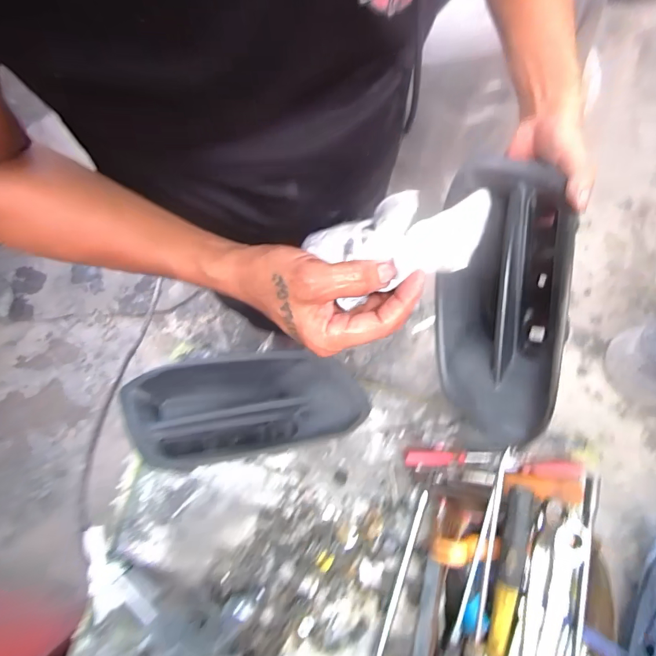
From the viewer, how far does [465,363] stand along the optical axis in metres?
0.43

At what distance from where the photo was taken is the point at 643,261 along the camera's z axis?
4.763 ft

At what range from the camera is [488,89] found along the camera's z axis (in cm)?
110.1

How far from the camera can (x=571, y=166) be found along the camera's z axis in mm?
359

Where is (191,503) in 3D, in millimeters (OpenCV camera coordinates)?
(-177, 228, 507)

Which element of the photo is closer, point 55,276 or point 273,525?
point 273,525

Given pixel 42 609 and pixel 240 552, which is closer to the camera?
pixel 240 552

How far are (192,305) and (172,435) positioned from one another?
0.93 m

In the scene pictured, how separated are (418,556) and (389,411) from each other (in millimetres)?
185

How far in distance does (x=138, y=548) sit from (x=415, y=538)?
350 mm

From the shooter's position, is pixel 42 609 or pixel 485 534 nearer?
pixel 485 534

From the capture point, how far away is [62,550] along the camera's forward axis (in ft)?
3.74

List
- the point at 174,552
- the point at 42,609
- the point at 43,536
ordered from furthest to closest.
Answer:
the point at 43,536, the point at 42,609, the point at 174,552

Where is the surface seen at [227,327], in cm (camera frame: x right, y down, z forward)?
(-34.7, -0.1, 134.7)

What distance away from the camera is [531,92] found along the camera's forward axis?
402 millimetres

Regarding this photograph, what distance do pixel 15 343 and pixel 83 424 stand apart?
13.90 inches

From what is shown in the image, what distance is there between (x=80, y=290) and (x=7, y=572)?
84.1cm

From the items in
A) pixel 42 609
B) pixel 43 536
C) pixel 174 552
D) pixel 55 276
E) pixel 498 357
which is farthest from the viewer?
pixel 55 276

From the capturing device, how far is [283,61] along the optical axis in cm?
23.7

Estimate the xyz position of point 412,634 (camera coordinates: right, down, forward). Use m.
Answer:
(0.105, 0.383, 0.487)

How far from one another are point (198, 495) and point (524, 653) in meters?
0.40

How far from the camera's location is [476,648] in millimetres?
403

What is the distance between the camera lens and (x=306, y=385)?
1.725 ft
